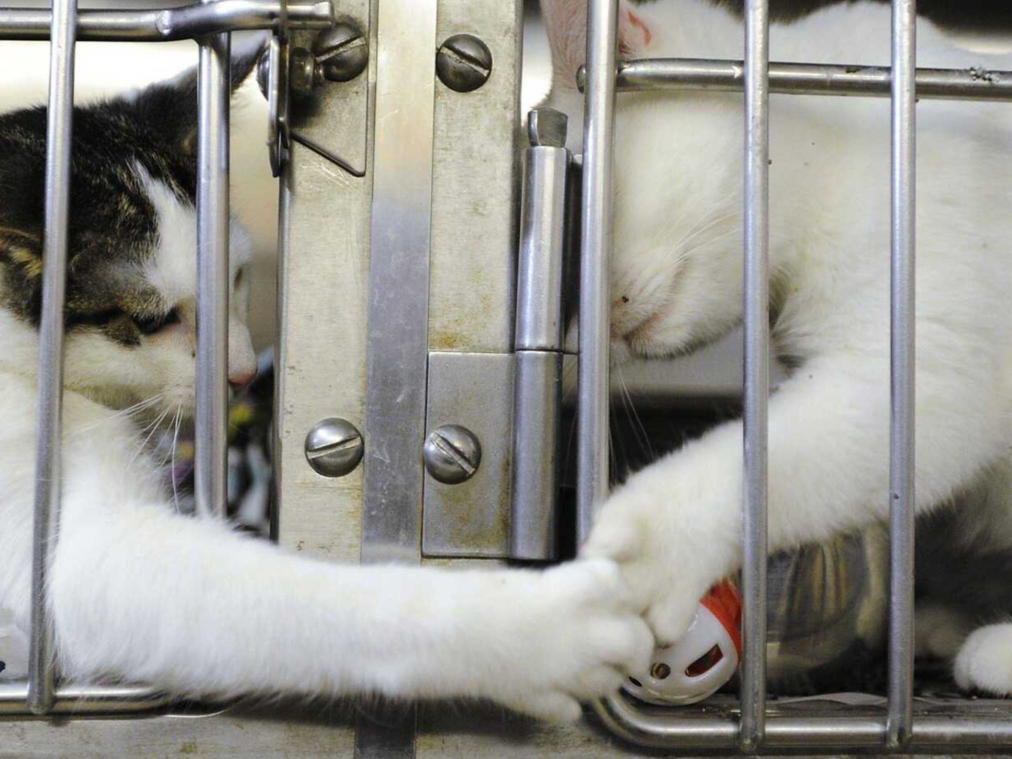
The plastic cat toy at pixel (x=695, y=654) sits 37.8 centimetres from the camera.
The camera is separated from the point at (x=543, y=399) by 36.5 centimetres.
From where the picture was taken, the point at (x=432, y=210) is about 36.6 centimetres away.
